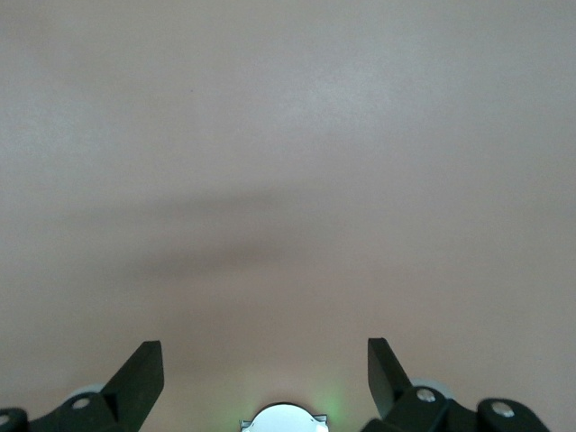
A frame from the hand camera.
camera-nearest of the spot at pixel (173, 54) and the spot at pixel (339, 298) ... spot at pixel (173, 54)
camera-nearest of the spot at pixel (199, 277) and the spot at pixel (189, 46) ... spot at pixel (189, 46)
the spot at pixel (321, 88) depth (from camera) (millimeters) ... 590
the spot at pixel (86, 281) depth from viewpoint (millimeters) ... 667
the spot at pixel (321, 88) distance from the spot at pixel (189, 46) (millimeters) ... 229
